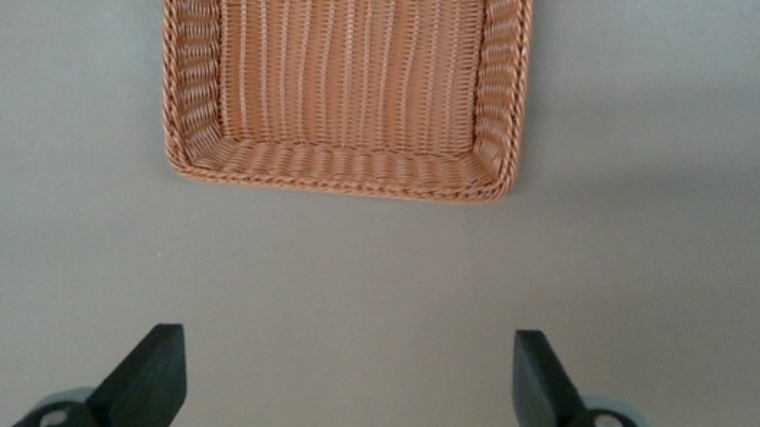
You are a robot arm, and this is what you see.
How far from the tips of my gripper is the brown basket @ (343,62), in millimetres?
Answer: 448
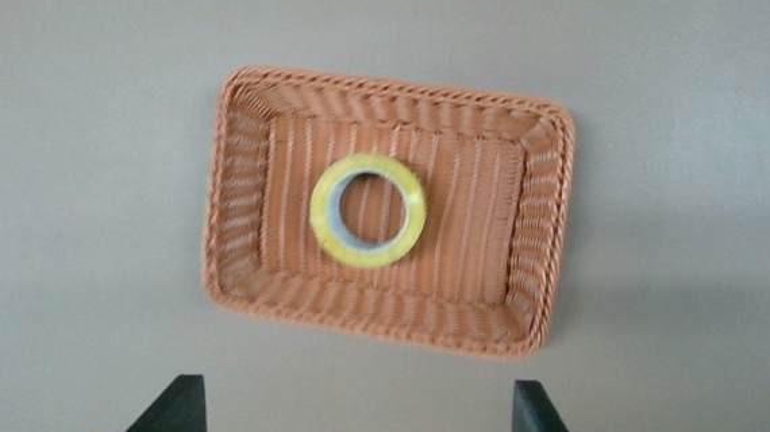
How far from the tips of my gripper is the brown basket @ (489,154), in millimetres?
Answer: 409
